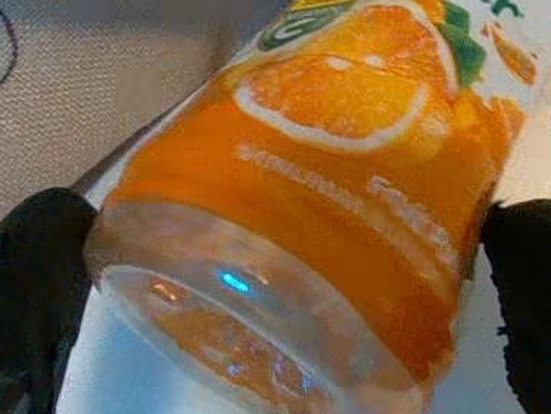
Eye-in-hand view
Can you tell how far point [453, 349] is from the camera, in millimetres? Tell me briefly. It's about 85 millimetres away.
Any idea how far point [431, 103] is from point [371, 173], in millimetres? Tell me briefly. It's about 18 millimetres.
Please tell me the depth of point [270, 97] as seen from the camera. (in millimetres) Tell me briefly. I'd estimate 83 millimetres.
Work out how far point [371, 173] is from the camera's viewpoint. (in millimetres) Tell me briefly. I'd estimate 79 millimetres.
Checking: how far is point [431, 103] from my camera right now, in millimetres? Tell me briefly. Estimated at 88 millimetres.
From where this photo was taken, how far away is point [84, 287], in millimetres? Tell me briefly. It's roughly 91 millimetres from the lens.
